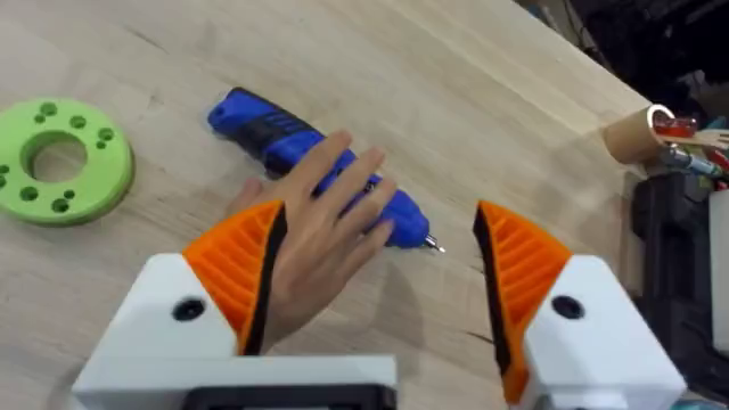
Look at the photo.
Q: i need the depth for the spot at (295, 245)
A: The camera is 24.6 cm from the spot at (295, 245).
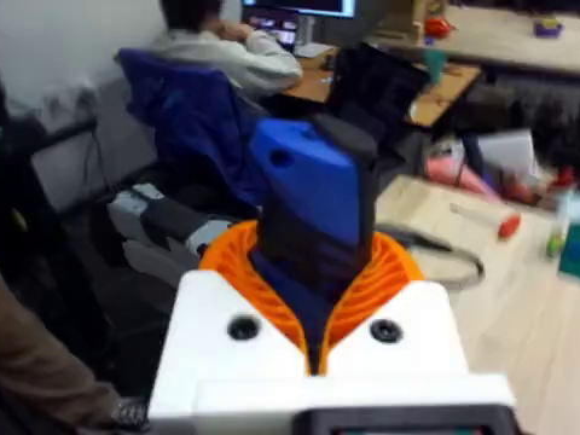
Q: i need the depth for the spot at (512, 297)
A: The camera is 64.8 cm from the spot at (512, 297).
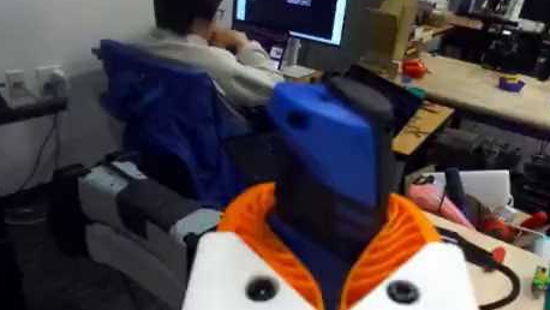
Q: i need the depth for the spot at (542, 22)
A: The camera is 459.2 cm from the spot at (542, 22).
